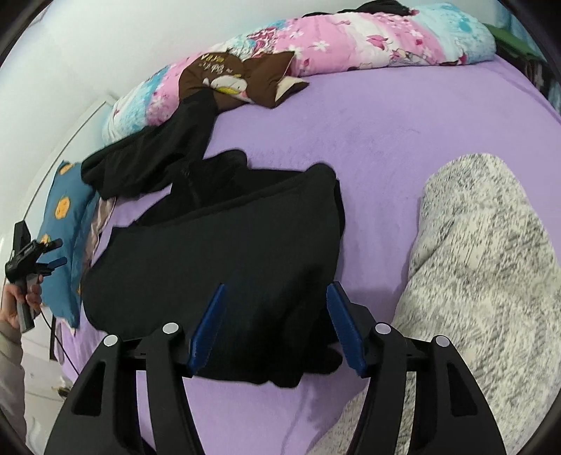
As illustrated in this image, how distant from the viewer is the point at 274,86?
1.699 ft

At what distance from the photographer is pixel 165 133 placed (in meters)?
0.53

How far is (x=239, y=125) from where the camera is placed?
1.845 ft

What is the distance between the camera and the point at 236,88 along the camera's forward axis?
57.1 cm

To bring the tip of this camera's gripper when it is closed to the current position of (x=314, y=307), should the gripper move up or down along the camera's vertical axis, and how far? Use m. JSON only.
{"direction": "down", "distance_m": 0.030}

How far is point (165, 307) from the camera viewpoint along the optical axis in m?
0.28

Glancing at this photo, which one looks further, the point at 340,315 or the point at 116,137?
the point at 116,137

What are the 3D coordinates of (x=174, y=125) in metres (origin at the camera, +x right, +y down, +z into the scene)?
(-0.289, -0.319, 0.530)

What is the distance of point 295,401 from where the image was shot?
215mm

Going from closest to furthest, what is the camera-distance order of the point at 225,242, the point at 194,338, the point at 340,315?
the point at 194,338
the point at 340,315
the point at 225,242

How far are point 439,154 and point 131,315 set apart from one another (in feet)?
2.00

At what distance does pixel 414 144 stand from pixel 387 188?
0.13 metres

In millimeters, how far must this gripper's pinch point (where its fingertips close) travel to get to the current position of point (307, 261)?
92

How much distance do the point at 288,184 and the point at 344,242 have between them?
0.381ft

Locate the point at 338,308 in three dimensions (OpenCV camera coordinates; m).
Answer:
(0.030, 0.034, 0.096)

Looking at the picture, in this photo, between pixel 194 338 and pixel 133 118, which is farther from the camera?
pixel 133 118

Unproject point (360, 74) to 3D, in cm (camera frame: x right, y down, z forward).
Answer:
(26.7, -50.1, 49.9)

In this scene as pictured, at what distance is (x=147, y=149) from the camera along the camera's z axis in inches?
20.00

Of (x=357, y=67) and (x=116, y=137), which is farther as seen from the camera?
(x=116, y=137)

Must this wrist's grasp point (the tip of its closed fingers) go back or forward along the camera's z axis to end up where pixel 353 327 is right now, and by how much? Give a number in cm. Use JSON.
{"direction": "back", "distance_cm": 5.2}

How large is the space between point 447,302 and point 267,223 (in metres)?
0.22

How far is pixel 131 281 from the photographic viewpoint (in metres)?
0.34

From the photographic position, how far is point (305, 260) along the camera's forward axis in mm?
217

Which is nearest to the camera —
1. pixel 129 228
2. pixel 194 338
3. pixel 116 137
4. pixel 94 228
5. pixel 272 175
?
pixel 194 338

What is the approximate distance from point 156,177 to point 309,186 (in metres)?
0.45

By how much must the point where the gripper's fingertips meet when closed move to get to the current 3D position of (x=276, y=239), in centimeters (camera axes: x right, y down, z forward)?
(0.1, -3.2, 12.4)

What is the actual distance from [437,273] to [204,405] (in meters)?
0.34
